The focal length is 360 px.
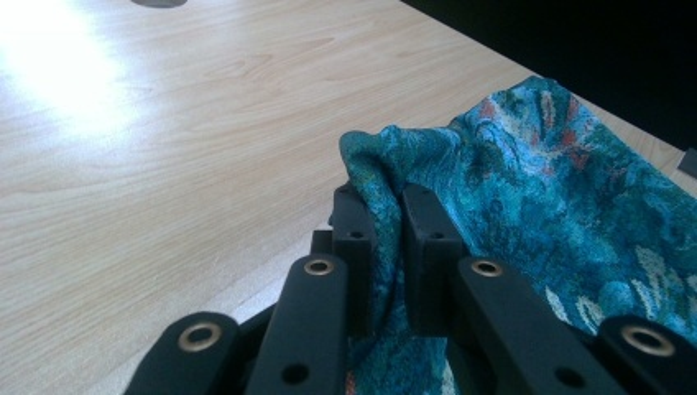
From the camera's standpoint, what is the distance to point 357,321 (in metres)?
0.080

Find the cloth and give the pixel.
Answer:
(528, 183)

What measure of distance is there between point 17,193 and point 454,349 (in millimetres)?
203

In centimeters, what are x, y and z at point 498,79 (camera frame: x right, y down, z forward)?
(14.5, -11.1, 33.7)

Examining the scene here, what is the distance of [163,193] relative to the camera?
18.1 cm

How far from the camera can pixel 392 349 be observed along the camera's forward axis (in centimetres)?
9.1

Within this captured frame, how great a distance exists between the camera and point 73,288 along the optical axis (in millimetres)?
142

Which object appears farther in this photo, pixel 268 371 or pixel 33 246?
pixel 33 246

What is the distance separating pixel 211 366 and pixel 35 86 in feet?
0.839

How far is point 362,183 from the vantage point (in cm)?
10.2

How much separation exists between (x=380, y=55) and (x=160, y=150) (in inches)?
8.36

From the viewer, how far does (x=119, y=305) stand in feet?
0.464

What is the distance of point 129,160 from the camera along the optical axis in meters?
0.191

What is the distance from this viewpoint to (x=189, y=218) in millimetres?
174

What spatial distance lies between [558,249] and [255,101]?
201 mm

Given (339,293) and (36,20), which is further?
(36,20)

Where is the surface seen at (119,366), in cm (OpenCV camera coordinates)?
(-8.2, 6.1, 12.8)
